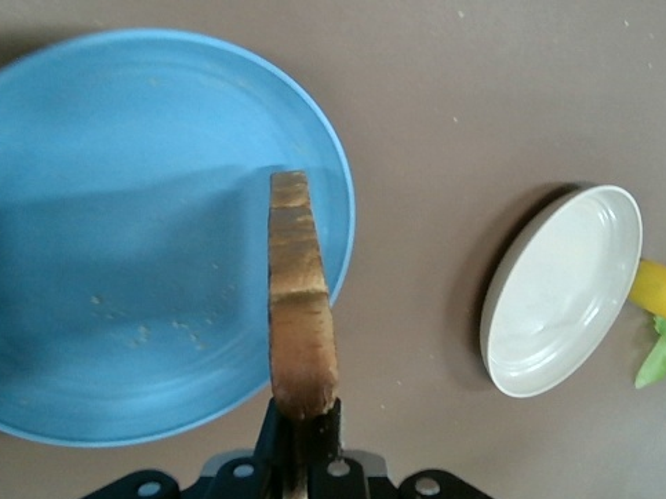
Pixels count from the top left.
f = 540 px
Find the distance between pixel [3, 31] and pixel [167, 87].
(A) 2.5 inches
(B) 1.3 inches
(A) 2.5 inches
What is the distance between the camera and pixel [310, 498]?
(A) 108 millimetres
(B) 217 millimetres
(A) 108 millimetres
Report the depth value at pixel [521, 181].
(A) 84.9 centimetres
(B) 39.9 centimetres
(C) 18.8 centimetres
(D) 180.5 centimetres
(B) 39.9 centimetres
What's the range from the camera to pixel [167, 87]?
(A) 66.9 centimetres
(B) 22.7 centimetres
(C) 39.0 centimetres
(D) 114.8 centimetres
(B) 22.7 centimetres
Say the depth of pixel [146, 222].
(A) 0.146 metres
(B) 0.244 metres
(B) 0.244 metres
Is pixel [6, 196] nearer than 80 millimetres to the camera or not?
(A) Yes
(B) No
(B) No
